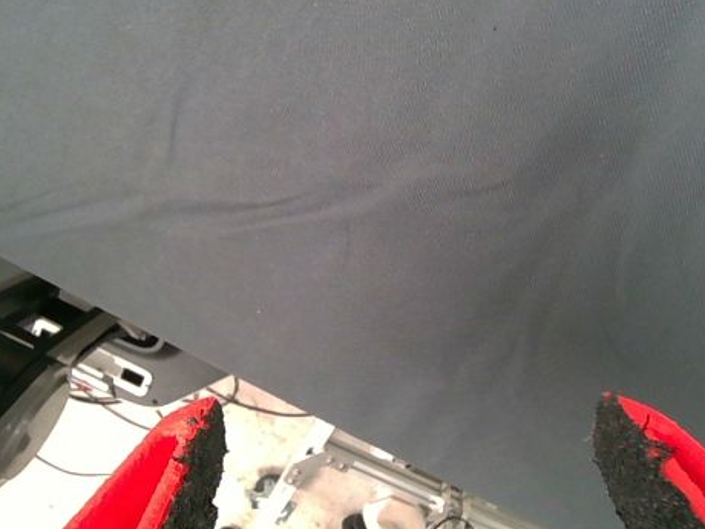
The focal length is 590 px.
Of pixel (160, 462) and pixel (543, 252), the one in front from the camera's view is pixel (160, 462).
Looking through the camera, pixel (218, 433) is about 9.3 centimetres away.
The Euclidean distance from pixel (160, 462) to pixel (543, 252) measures 17.8 centimetres.
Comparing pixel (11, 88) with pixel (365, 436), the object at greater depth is pixel (365, 436).
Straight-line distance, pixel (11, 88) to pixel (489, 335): 20.9 centimetres.
